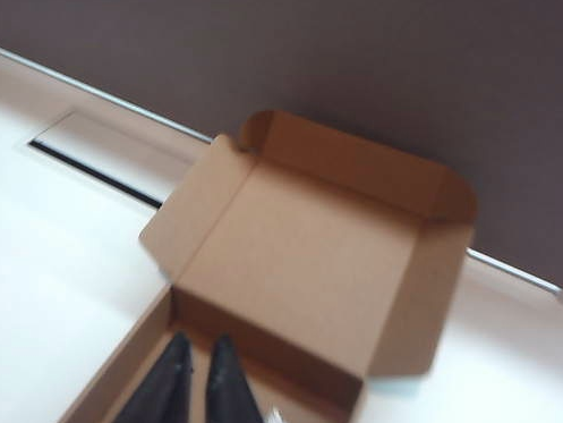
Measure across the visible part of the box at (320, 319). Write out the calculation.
True size: about 25.1 cm
Endpoints: (160, 266), (432, 357)
Size in pixels = sqrt((432 - 160)^2 + (357 - 266)^2) = 287 px
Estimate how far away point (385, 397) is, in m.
0.483
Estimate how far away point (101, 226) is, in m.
0.618
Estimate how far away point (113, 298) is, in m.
0.547
